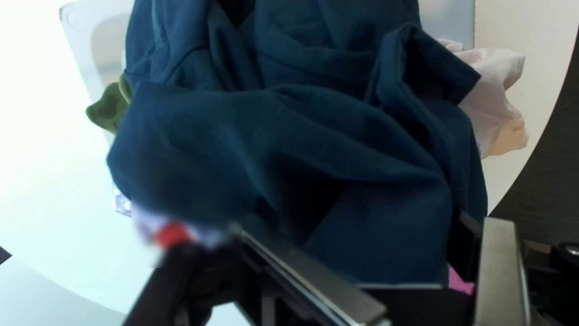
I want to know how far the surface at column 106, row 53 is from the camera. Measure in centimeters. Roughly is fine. 31 cm
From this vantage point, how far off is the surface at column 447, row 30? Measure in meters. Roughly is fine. 0.28 m
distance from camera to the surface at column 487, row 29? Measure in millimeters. 415 mm
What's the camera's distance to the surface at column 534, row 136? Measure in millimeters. 467 mm
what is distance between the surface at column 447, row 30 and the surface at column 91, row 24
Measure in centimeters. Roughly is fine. 31 cm
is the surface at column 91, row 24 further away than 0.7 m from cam No
